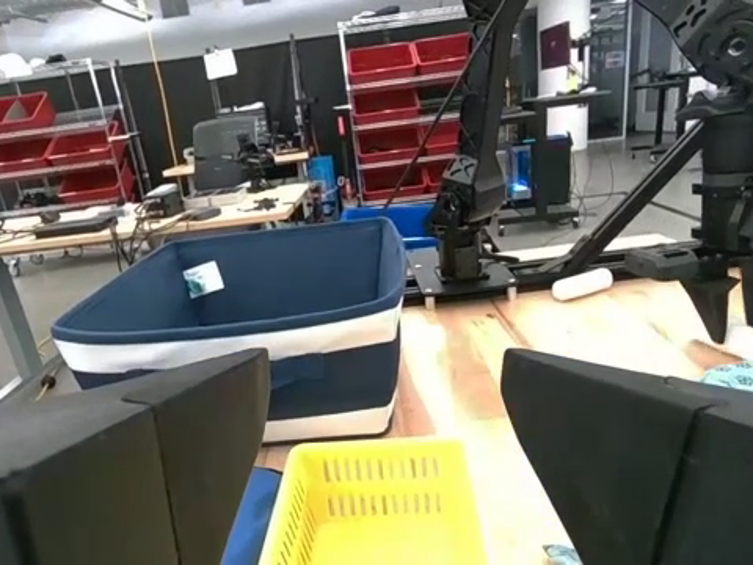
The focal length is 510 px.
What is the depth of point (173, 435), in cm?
6.2
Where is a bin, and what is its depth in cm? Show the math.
Pixel: (338, 322)
Opposite edges: (60, 352), (398, 324)
Span in the image = √((398 - 60)² + (352 - 324)²) = 339 px
Actual span ≈ 25.4 cm
Depth = focal length × actual span / span in the image = 510 × 25.4 / 339 = 38.2 cm
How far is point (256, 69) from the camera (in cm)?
431.5
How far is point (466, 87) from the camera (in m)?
0.59
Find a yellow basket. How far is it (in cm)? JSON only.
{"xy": [377, 503], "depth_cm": 33.2}
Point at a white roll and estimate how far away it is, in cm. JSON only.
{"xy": [593, 281], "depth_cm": 64.6}
